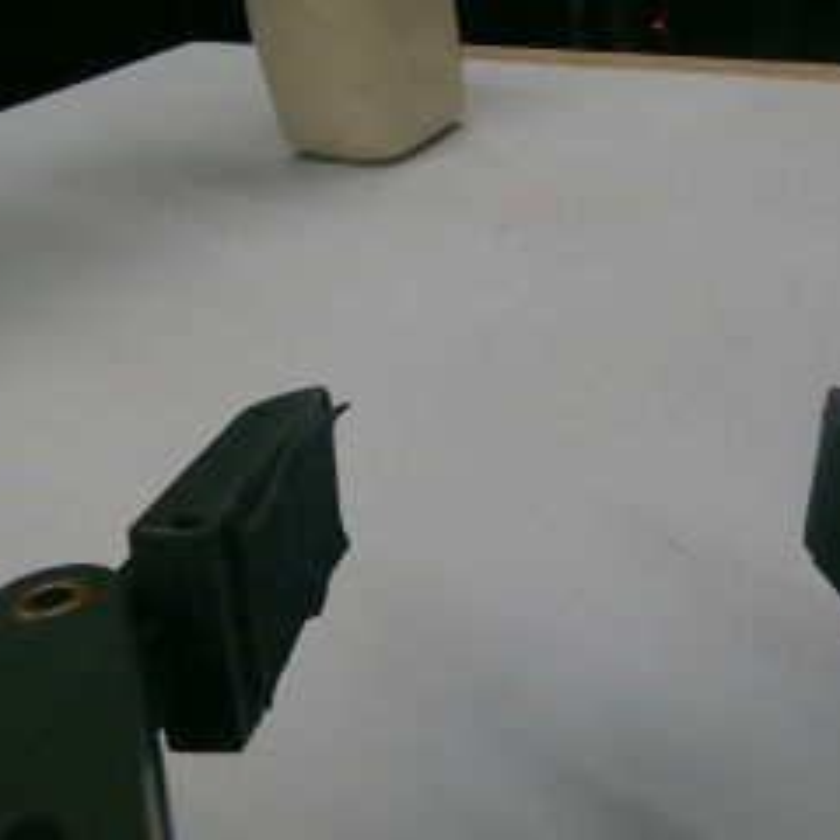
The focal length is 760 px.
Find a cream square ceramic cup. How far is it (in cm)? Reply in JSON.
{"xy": [358, 82], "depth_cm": 34.4}
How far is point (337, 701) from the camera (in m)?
0.152
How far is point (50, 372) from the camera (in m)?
0.261
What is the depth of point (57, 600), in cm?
6.8
